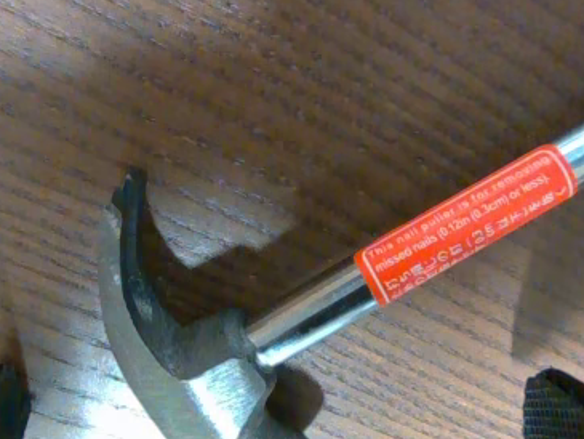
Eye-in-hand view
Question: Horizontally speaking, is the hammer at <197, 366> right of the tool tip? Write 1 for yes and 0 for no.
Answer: 0

